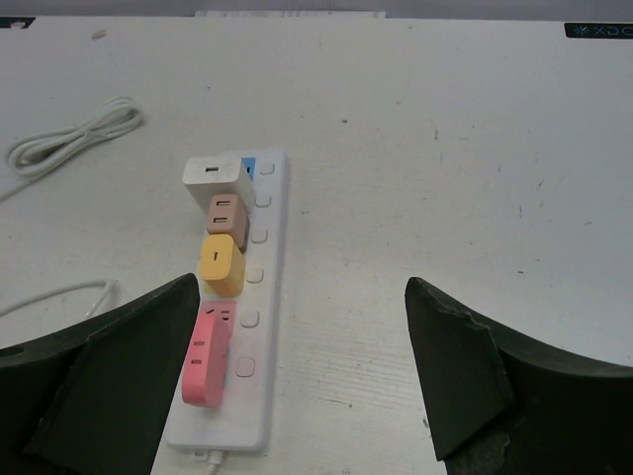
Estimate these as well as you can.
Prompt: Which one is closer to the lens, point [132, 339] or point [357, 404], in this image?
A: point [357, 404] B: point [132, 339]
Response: B

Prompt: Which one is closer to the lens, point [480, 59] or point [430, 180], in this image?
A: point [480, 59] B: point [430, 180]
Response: B

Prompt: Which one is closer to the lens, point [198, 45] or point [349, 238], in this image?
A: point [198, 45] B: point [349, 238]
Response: B

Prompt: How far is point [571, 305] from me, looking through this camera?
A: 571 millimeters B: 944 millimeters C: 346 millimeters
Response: C

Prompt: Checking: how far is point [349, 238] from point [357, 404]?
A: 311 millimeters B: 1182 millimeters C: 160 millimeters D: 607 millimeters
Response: C

